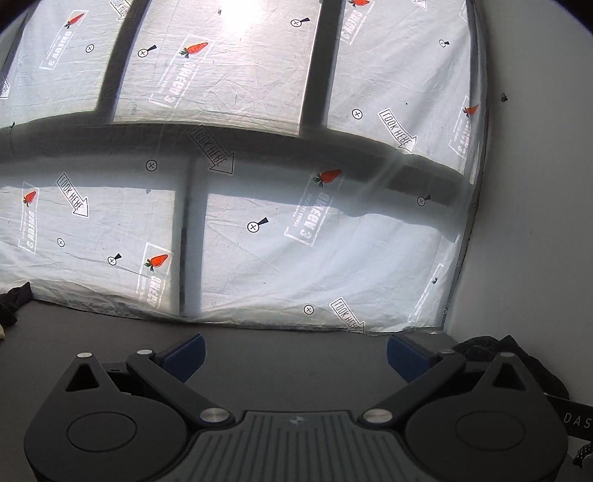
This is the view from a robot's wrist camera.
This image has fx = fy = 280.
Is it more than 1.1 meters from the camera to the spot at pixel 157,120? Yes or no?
no
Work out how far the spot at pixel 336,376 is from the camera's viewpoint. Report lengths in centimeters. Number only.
61.0
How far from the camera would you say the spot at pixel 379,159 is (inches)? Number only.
26.1
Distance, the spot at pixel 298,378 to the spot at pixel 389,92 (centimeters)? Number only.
76.7
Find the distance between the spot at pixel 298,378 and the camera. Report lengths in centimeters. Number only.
58.3
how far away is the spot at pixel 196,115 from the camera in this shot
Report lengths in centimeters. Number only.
55.4
